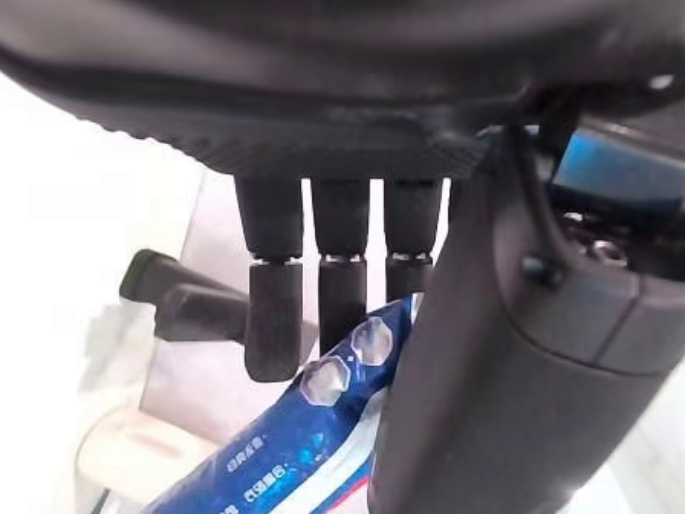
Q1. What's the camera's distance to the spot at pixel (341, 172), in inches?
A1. 4.0 in

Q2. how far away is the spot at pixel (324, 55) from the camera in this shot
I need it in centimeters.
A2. 4.8 cm

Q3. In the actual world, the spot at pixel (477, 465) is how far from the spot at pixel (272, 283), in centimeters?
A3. 10.4 cm

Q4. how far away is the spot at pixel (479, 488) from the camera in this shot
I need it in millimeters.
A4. 59 mm

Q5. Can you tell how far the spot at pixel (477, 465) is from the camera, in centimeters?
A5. 5.7 cm

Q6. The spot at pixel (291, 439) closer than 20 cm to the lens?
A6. yes

